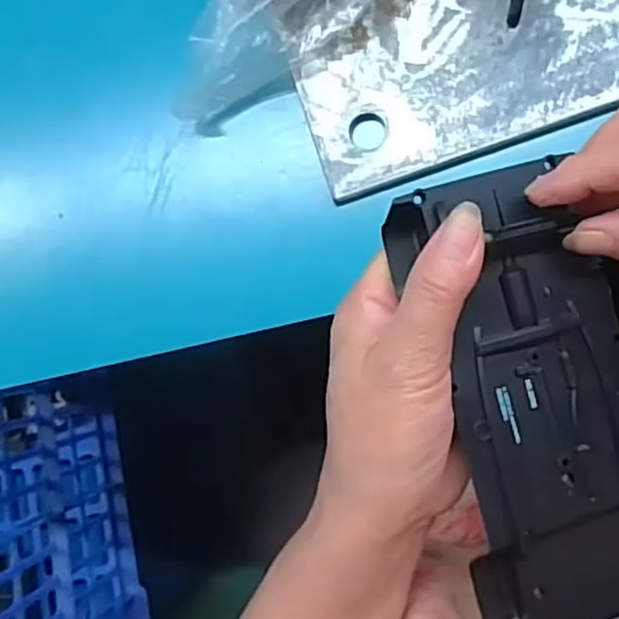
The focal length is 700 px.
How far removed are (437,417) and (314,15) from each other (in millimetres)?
207

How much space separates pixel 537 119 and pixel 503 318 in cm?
12.8

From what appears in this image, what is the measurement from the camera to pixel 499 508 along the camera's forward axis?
250 mm

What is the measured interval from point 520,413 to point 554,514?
38 mm

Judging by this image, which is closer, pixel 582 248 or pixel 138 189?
pixel 582 248

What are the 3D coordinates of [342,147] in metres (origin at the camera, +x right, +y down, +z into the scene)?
(0.018, -0.083, 0.344)

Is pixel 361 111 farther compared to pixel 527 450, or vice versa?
pixel 361 111

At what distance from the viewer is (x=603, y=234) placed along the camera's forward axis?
228 mm

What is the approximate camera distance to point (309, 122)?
346 mm

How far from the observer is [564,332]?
25.0 centimetres

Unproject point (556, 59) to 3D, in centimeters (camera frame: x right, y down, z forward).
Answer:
(12.3, -12.4, 32.3)

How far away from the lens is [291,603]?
275mm

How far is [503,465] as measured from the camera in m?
0.251

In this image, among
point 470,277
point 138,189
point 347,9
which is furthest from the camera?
point 138,189

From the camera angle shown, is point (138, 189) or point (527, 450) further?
point (138, 189)

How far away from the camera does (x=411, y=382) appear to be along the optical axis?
236mm

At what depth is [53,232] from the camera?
37.5 centimetres

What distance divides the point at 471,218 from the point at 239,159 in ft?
0.541

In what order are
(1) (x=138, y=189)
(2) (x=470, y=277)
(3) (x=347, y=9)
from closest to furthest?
1. (2) (x=470, y=277)
2. (3) (x=347, y=9)
3. (1) (x=138, y=189)

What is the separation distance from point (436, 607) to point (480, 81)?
0.239 meters

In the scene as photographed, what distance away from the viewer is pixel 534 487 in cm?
25.2

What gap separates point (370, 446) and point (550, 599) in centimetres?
9.0

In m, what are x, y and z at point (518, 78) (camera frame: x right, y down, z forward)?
(0.104, -0.115, 0.326)
